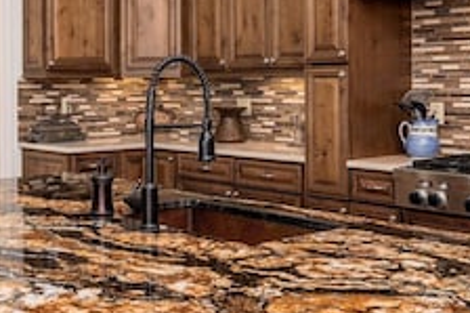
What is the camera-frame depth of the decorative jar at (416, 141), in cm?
410.2
